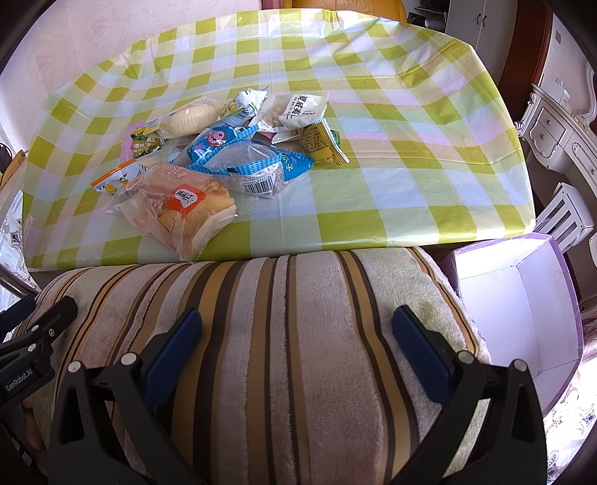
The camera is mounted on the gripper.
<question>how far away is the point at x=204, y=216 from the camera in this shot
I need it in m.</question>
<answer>Its depth is about 0.152 m.</answer>
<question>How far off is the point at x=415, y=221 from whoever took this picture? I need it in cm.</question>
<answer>Looks like 18.9 cm.</answer>
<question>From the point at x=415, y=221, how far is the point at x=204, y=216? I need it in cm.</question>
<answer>Roughly 17.6 cm.</answer>
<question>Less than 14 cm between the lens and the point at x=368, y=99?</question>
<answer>No.</answer>
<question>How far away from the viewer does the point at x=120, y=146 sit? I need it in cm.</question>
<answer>Somewhere near 28.3 cm.</answer>
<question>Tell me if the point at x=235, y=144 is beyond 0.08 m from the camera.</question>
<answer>Yes.</answer>
